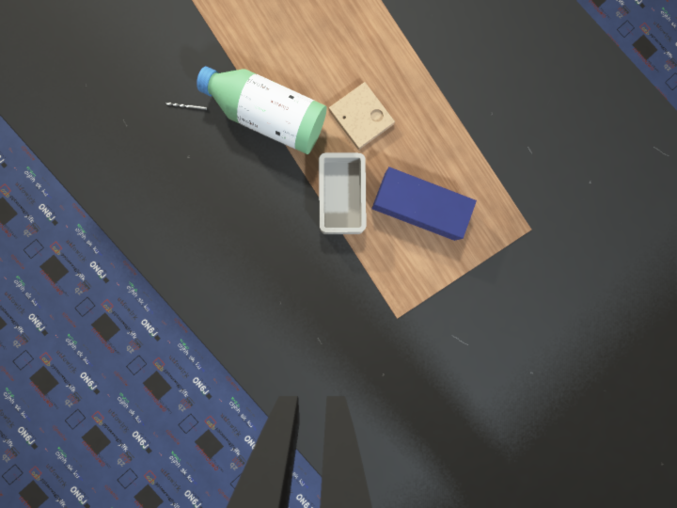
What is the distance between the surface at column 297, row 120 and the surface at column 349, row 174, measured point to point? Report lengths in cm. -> 9 cm
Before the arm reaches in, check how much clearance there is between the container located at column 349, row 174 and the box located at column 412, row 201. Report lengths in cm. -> 1 cm
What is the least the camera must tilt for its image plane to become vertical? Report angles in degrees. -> 87°
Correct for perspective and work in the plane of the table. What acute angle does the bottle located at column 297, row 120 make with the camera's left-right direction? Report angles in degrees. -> 24°
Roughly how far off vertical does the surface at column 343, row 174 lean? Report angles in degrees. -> 90°
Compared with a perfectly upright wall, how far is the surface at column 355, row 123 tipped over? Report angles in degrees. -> 90°
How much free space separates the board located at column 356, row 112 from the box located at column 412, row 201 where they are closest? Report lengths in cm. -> 4 cm
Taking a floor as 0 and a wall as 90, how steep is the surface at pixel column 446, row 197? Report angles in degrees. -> 0°
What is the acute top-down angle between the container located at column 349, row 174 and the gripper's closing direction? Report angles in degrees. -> 90°
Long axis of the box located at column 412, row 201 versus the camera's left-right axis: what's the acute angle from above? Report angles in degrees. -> 21°
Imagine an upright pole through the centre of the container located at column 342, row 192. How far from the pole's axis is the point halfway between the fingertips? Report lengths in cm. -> 14 cm
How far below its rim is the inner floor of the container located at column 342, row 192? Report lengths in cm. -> 2 cm
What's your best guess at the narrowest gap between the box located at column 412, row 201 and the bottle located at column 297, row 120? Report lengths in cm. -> 10 cm
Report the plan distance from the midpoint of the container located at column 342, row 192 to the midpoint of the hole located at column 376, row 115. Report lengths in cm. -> 11 cm
